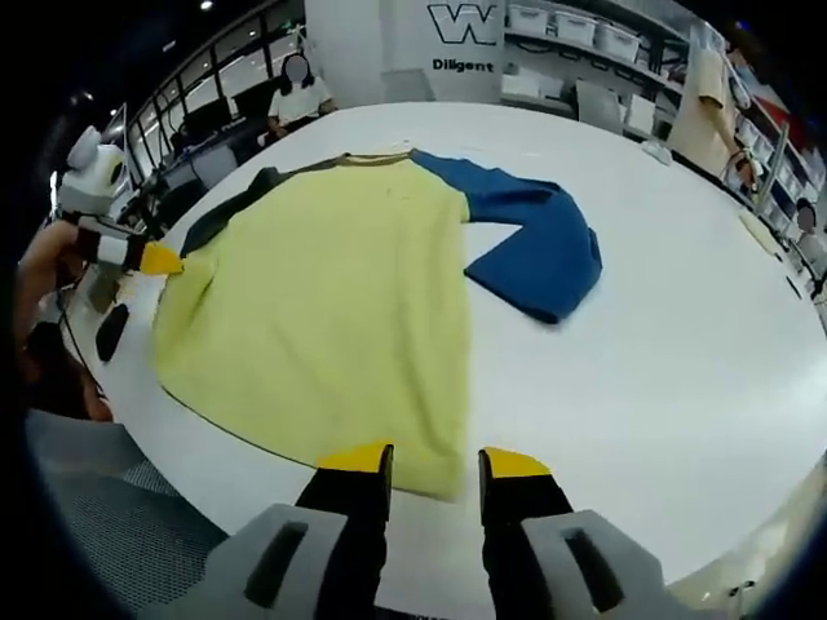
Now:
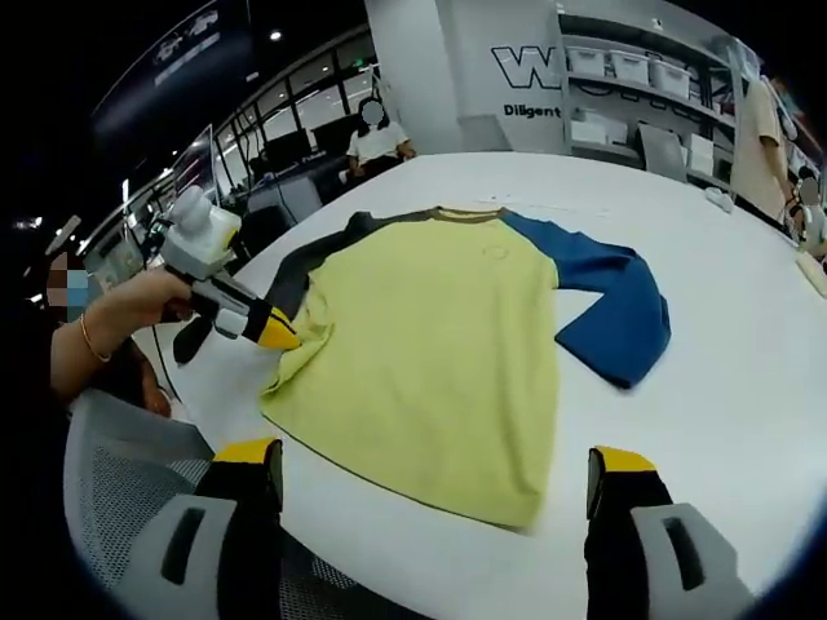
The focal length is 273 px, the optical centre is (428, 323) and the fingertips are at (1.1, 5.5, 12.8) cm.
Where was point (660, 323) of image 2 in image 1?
[589, 255]
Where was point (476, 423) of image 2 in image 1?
[375, 375]
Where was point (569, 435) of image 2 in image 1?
[486, 381]
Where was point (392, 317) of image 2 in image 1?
[286, 268]
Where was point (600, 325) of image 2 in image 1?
[517, 257]
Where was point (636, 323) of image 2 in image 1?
[559, 254]
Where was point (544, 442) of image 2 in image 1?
[455, 394]
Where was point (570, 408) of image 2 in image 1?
[485, 349]
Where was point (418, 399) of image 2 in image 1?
[311, 354]
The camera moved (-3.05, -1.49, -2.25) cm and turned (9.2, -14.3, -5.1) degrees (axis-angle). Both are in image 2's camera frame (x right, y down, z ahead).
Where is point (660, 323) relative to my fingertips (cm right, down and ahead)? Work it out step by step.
Match in image 1: (589, 255)
Lens distortion: too large to triangulate
Estimated depth ≈ 19.4 cm
Right of the camera ≈ 22.6 cm
Down from the camera ≈ 0.0 cm
Offset = (right, down, depth) - fingertips = (22.6, 0.0, 19.4) - (1.1, 5.5, 12.8) = (21.5, -5.5, 6.6) cm
Between the fingers? no
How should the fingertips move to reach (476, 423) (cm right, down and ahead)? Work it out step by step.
Match in image 1: (375, 375)
Lens distortion: too large to triangulate
Estimated depth ≈ 18.7 cm
Right of the camera ≈ 3.5 cm
Down from the camera ≈ 7.3 cm
Offset = (right, down, depth) - fingertips = (3.5, 7.3, 18.7) - (1.1, 5.5, 12.8) = (2.4, 1.8, 5.9) cm
Between the fingers? no
